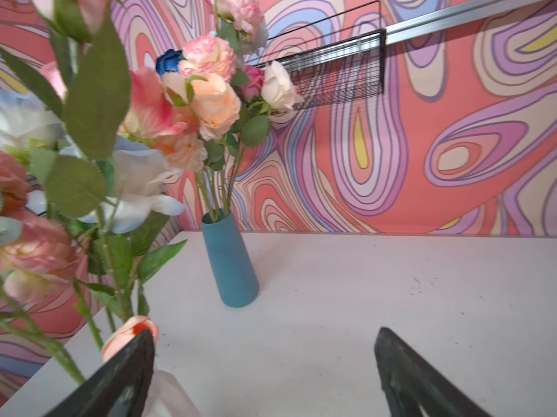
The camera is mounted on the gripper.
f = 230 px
At what distance from the camera does point (430, 135) appear (cm)? A rough figure will do. Just the number.

58

Say whether point (54, 141) sits closer to the lens than point (424, 56) does.

yes

Point (305, 36) vs point (398, 318), which is nearer the lens?

point (398, 318)

